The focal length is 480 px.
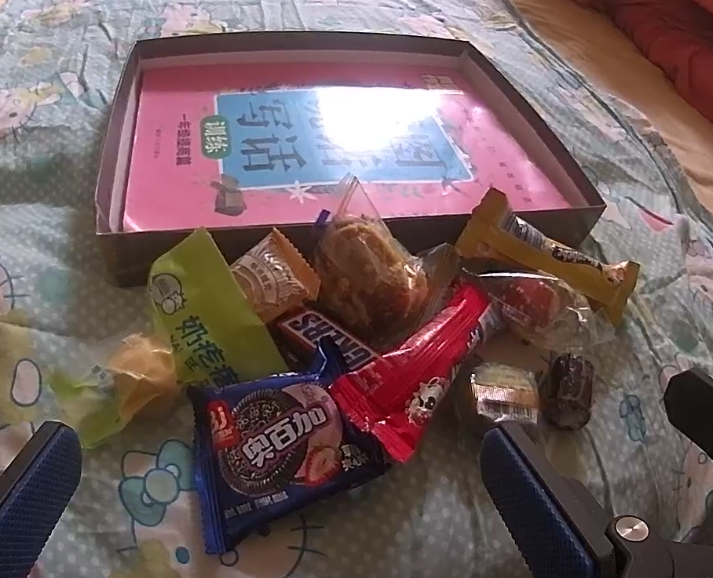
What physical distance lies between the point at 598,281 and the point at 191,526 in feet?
0.763

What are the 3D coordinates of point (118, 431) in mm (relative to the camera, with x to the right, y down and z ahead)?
(-96, 60, 176)

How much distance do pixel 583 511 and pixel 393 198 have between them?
0.235 m

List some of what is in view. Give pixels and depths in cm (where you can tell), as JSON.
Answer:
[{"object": "blue Oreo pack", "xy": [278, 445], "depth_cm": 17.2}, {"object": "shallow box", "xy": [541, 119]}]

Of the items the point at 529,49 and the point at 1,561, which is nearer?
the point at 1,561

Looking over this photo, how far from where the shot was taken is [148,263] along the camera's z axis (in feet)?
0.724

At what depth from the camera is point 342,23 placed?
0.447m

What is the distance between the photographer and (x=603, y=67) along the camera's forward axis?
539 mm

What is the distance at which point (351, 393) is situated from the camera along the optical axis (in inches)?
7.01

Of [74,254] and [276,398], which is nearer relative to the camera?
[276,398]

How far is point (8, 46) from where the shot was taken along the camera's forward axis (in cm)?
34.3

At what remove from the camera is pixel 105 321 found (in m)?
0.202

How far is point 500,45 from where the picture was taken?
1.633 feet

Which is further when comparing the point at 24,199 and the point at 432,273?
the point at 24,199

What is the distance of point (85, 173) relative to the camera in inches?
10.53

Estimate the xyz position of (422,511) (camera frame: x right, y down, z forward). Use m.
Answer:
(0.029, 0.091, 0.184)

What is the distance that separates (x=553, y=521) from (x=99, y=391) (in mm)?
169

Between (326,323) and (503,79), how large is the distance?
0.280 metres
